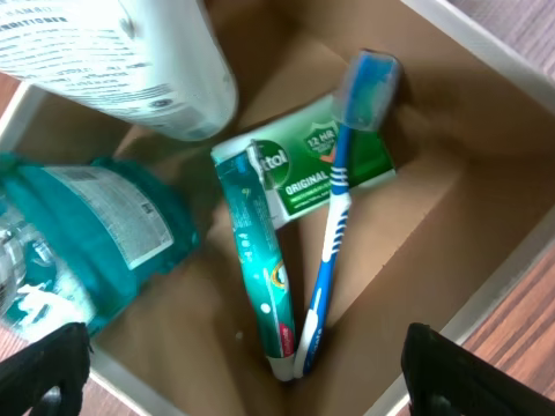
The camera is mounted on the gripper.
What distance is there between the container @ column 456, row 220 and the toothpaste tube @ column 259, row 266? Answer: Approx. 10.3cm.
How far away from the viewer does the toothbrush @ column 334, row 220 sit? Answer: Approx. 20.2cm.
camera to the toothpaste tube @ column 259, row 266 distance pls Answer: Approx. 20.0cm.
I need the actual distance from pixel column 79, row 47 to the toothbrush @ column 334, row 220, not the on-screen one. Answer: Approx. 14.7cm.
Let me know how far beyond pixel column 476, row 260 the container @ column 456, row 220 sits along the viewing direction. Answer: Approx. 4.2cm.
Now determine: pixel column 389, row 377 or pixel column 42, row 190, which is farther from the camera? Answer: Pixel column 389, row 377.
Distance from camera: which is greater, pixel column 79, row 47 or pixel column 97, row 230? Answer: Pixel column 97, row 230.
